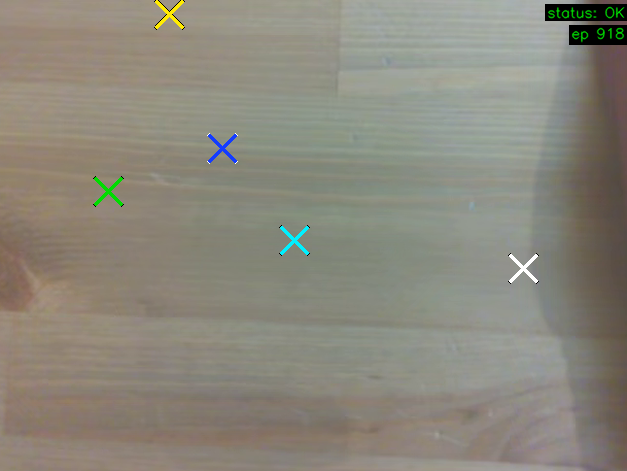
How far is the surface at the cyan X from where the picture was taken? About 9.8 inches.
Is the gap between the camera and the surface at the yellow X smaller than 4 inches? Nope.
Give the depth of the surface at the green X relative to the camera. About 10.0 inches.
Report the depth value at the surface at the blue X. About 10.1 inches.
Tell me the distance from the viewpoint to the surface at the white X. About 9.6 inches.
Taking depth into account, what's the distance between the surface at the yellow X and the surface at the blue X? About 2.4 inches.
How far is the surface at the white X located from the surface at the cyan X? About 3.5 inches.
